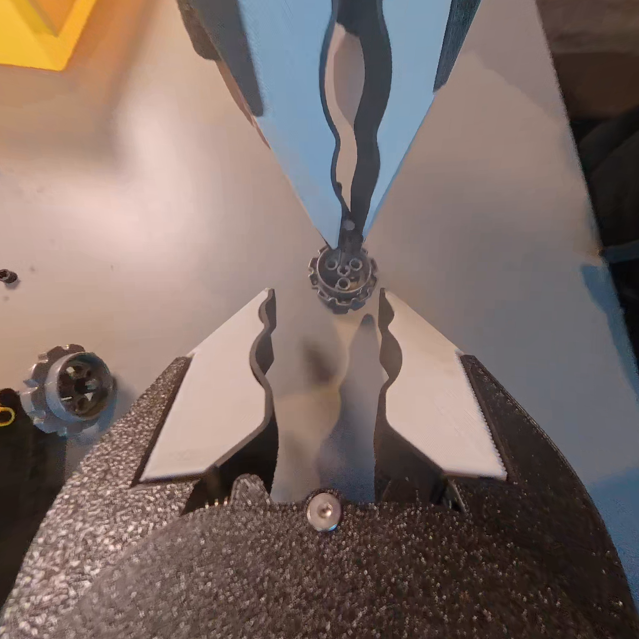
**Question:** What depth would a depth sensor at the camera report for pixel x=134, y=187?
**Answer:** about 198 millimetres

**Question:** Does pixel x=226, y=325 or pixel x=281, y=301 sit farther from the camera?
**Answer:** pixel x=281, y=301

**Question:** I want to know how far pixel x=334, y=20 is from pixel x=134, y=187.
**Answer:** about 167 millimetres

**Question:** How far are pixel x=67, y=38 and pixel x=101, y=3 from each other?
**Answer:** about 59 millimetres

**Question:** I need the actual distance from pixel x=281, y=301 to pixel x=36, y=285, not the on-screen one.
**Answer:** about 138 millimetres

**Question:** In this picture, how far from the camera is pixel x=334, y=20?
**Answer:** about 84 millimetres

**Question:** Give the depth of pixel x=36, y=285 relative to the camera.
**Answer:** about 177 millimetres

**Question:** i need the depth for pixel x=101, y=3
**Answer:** about 248 millimetres

